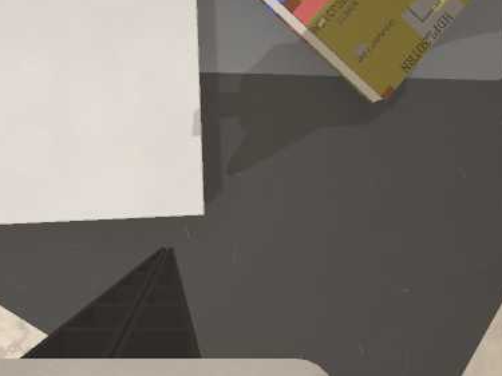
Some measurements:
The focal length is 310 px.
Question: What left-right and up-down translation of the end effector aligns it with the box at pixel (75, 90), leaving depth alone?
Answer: In its own frame, the gripper should go toward the box by 6.6 centimetres left and 9.2 centimetres up.

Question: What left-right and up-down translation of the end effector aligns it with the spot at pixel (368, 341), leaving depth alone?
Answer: In its own frame, the gripper should go toward the spot at pixel (368, 341) by 14.8 centimetres right and 10.0 centimetres down.

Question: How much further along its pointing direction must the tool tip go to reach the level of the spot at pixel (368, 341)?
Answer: The forward offset of the spot at pixel (368, 341) from the gripper's fingertips along the gripper's pointing direction is 7.1 centimetres.

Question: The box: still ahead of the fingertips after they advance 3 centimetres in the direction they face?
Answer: yes

